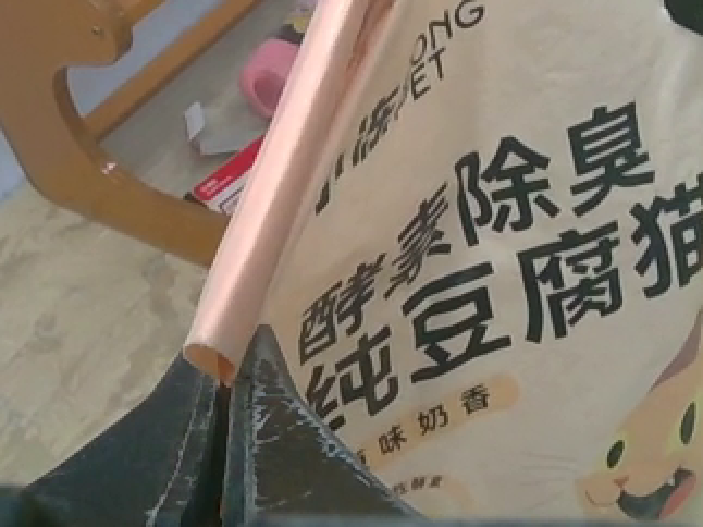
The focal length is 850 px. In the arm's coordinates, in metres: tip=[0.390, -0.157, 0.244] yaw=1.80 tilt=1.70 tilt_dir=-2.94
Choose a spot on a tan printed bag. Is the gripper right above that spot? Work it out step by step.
Tan printed bag: pixel (532, 223)
Going straight down, the gripper lands: below the image
Offset right in the image ≈ 0.060 m
Offset up in the image ≈ 0.040 m
Image right, in the arm's axes = (cos(yaw), sin(yaw)) = (cos(1.80), sin(1.80)) = (-0.227, 0.974)
Image up, in the arm's axes = (-sin(yaw), cos(yaw)) = (-0.974, -0.227)
Move = offset right × image right + offset up × image up = 0.060 × (-0.227, 0.974) + 0.040 × (-0.974, -0.227) = (-0.053, 0.049) m
New position = tip + move = (0.390, -0.157) + (-0.053, 0.049) = (0.337, -0.108) m
Distance to move = √((-0.053)² + 0.049²) = 0.072 m
Lined up (within 0.02 m)? 0.072 ≥ 0.02, so no
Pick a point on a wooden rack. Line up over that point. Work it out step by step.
Wooden rack: pixel (53, 5)
Going straight down, the gripper lands: below the image
Offset right in the image ≈ -0.111 m
Offset up in the image ≈ 0.270 m
Image right, in the arm's axes = (cos(yaw), sin(yaw)) = (cos(1.80), sin(1.80)) = (-0.227, 0.974)
Image up, in the arm's axes = (-sin(yaw), cos(yaw)) = (-0.974, -0.227)
Move = offset right × image right + offset up × image up = -0.111 × (-0.227, 0.974) + 0.270 × (-0.974, -0.227) = (-0.238, -0.169) m
New position = tip + move = (0.390, -0.157) + (-0.238, -0.169) = (0.152, -0.326) m
Distance to move = √((-0.238)² + (-0.169)²) = 0.292 m
Lined up before moving (within 0.02 m)? 0.292 ≥ 0.02, so no
